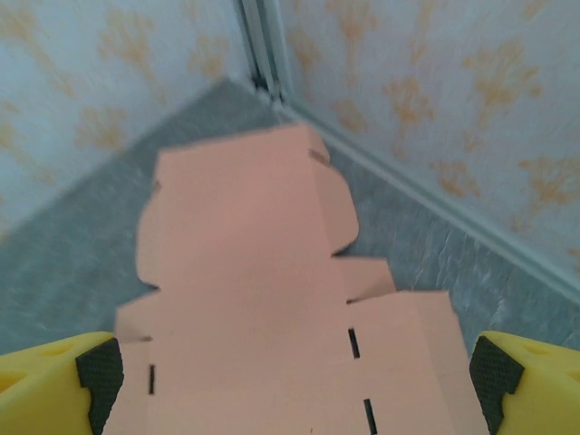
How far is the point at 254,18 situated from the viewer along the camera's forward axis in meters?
0.384

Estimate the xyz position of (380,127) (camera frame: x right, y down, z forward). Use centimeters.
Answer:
(9.1, -9.2, 37.4)

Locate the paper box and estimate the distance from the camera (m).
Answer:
(264, 273), 0.280 m

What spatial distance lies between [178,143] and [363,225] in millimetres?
224

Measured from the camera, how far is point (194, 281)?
0.284 m

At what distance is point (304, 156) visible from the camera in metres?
0.328

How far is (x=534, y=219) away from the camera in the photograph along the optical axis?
0.307 m

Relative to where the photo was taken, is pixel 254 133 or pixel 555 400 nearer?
pixel 555 400

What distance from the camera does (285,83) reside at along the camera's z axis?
437mm

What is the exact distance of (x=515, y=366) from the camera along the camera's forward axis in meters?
0.076

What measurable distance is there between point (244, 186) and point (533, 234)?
26.5 centimetres

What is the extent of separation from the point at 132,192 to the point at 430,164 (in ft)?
0.999

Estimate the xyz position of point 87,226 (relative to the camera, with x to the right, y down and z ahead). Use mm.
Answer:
(-204, 11, 349)

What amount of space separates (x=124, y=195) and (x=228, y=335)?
19.7 cm

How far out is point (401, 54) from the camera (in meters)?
0.294

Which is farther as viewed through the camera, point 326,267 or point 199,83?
point 199,83

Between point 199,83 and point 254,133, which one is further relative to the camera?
point 199,83

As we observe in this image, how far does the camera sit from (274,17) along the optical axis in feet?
1.251
